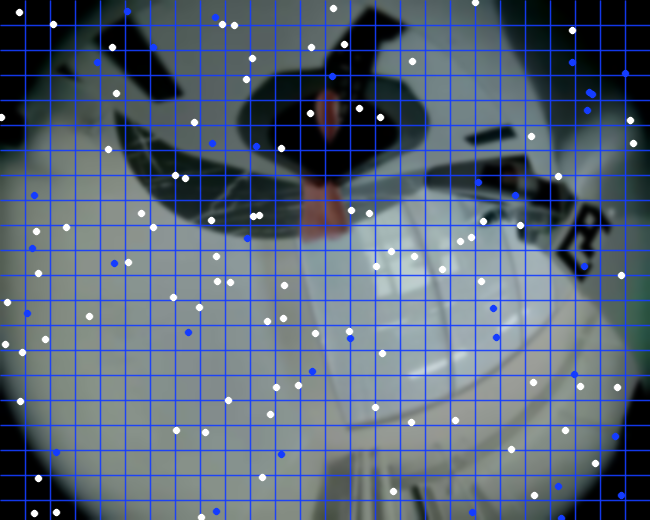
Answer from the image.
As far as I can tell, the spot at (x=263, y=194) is 34.4 centimeters from the camera.
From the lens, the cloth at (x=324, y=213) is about 10.9 centimeters away.
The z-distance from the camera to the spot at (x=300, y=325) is 117.4 centimeters.
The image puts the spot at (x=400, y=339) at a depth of 109.7 centimeters.
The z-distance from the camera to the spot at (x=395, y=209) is 125.8 centimeters.
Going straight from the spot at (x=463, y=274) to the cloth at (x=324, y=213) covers 157.9 centimeters.
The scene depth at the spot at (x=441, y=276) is 112.3 centimeters.
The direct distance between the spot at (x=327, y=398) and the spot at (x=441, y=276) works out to 142.0 centimeters.
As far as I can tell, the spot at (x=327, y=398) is 104.7 centimeters from the camera.
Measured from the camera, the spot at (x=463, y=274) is 108.9 centimeters away.
